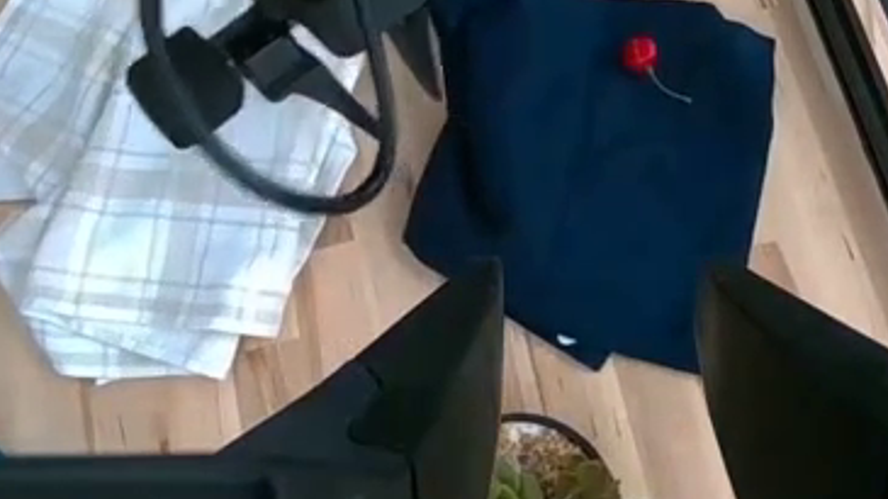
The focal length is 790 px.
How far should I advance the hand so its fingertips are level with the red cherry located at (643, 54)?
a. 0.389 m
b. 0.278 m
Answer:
a
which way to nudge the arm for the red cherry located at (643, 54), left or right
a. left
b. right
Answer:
b
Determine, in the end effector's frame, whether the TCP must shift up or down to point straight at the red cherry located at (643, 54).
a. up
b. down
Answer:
b
